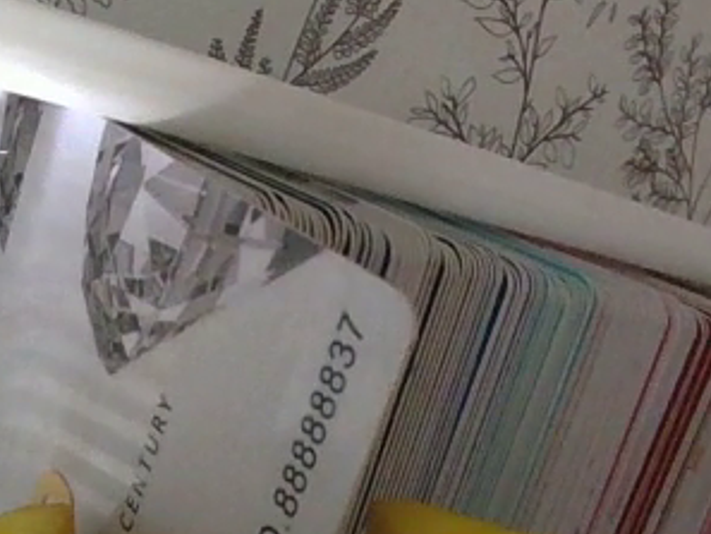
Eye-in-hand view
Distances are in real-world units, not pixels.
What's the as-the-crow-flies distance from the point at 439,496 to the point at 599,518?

Best guess: 32 millimetres.

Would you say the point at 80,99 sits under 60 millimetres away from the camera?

no

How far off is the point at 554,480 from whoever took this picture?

Its depth is about 122 millimetres.

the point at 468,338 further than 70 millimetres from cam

yes

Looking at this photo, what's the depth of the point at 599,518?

The camera is 132 millimetres from the point at 599,518.

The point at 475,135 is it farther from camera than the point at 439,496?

yes

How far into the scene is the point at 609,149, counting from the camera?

The point at 609,149 sits about 197 millimetres away.

